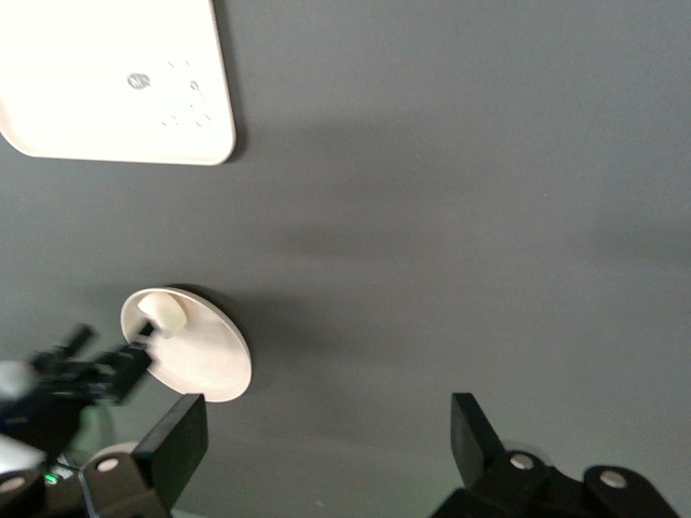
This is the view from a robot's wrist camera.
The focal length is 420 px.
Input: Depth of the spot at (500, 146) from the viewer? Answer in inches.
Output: 13.8 inches
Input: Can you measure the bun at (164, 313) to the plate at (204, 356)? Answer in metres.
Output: 0.090 metres
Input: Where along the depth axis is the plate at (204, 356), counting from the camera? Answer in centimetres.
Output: 60.1 centimetres
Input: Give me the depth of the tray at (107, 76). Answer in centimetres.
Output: 41.7 centimetres
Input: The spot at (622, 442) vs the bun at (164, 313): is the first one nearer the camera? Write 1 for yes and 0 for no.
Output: 1
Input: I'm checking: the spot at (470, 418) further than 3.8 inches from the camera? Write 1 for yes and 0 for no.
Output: 1
